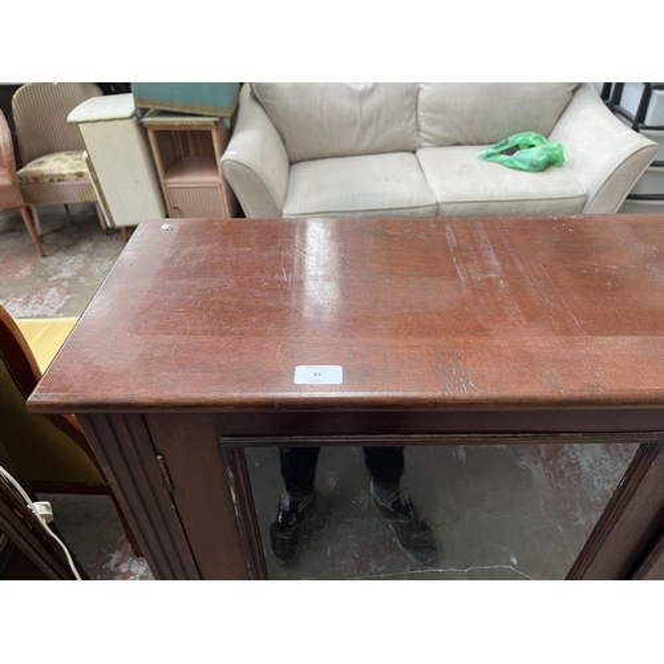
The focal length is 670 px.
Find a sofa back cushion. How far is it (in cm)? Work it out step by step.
Location: (341, 117)
Opposite edges: (266, 112), (416, 122)
Size in the image = √((416 − 266)² + (122 − 112)²) = 150 px
Actual size ≈ 63.7 cm
Depth = focal length × actual size ÷ size in the image = 670 × 63.7 ÷ 150 = 284.5 cm
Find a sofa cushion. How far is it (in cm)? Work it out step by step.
Location: (496, 186)
Opposite edges: (424, 173), (584, 199)
Size in the image = √((584 − 424)² + (199 − 173)²) = 162 px
Actual size ≈ 62.8 cm
Depth = focal length × actual size ÷ size in the image = 670 × 62.8 ÷ 162 = 259.7 cm
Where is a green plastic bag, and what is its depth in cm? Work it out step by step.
Location: (525, 152)
Opposite edges: (480, 153), (562, 153)
Size in the image = 562 − 480 = 82 px
Actual size ≈ 33.3 cm
Depth = focal length × actual size ÷ size in the image = 670 × 33.3 ÷ 82 = 272.1 cm
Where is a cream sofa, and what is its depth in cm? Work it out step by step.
Location: (425, 150)
Opposite edges: (226, 150), (656, 150)
Size in the image = 656 − 226 = 430 px
Actual size ≈ 176.3 cm
Depth = focal length × actual size ÷ size in the image = 670 × 176.3 ÷ 430 = 274.7 cm
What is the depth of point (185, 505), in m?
1.531
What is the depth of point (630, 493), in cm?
152.7
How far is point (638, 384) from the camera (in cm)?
138.3
